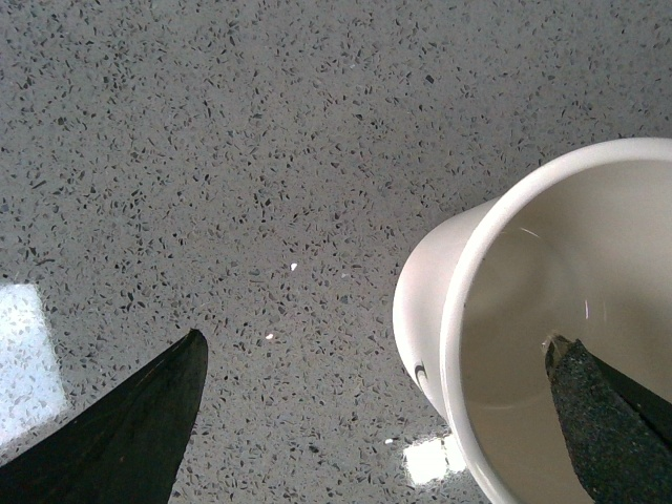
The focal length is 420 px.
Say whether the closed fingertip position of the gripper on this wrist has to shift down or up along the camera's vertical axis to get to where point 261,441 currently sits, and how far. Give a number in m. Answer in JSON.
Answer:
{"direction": "down", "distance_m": 0.052}

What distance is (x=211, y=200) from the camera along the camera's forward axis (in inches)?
6.62

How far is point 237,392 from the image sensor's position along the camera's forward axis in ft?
0.55

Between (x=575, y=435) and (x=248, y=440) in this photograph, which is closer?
(x=575, y=435)

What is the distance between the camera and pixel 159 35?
0.17 m

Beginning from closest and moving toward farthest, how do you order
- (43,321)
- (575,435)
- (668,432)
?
(668,432) → (575,435) → (43,321)

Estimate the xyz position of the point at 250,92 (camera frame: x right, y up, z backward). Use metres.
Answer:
(-0.035, 0.068, -0.171)

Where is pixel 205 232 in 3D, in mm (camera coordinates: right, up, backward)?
(-52, 10, -168)

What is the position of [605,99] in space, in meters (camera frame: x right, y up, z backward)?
(0.118, 0.069, -0.181)

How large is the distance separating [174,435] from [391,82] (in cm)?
15.3

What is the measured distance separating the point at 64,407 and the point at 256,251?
0.316ft

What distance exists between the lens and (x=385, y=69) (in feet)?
0.57

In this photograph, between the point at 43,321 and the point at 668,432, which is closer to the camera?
the point at 668,432

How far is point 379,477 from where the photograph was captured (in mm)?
169

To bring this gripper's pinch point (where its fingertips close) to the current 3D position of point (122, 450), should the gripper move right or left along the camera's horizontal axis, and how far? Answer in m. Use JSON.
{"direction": "left", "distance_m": 0.044}

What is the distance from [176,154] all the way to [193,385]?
107 millimetres

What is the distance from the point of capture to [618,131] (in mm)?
181

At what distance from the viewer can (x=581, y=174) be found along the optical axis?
8.6 cm

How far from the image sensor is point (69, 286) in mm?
164

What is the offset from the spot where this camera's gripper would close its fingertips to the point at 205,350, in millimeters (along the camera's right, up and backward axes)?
(-40, -1, 0)

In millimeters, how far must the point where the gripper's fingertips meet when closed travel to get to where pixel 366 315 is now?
69

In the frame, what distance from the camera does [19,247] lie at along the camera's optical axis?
16.3 cm

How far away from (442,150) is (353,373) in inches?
3.91

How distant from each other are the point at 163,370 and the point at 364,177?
115mm

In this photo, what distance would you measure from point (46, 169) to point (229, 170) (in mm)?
72

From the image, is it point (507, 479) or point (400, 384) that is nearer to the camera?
point (507, 479)

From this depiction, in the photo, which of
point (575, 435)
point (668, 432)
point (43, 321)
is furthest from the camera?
point (43, 321)
